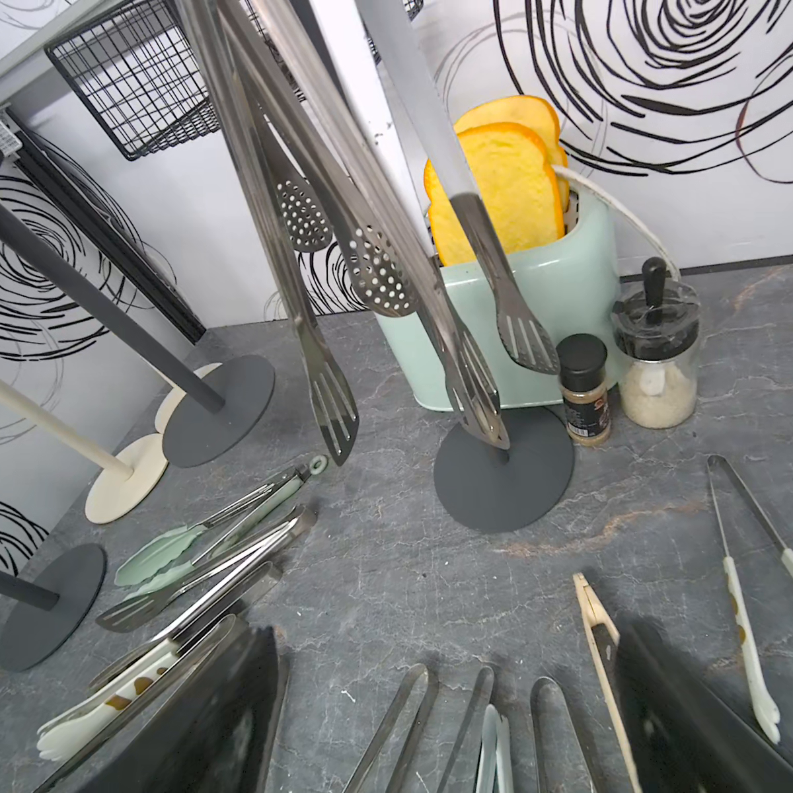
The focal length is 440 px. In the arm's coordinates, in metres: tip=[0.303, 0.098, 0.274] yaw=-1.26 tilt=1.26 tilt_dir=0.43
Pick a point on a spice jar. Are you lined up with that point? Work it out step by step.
Spice jar: at (657, 315)
Going straight down, the gripper lands at: (596, 789)
Gap right in the image ~ 0.114 m
Gap up in the image ~ 0.246 m
Image right, in the arm's axes = (cos(yaw), sin(yaw)) = (cos(-1.26), sin(-1.26)) = (0.306, -0.952)
Image up, in the arm's axes = (-sin(yaw), cos(yaw)) = (0.952, 0.306)
Move = gap right * image right + gap up * image up = 0.114 * (0.306, -0.952) + 0.246 * (0.952, 0.306) = (0.269, -0.033) m
New position = tip + move = (0.303, 0.098) + (0.269, -0.033) = (0.572, 0.065) m
Distance to move = sqrt(0.269**2 + (-0.033)**2) = 0.271 m
Lined up (within 0.02 m)? 0.271 >= 0.02, so no
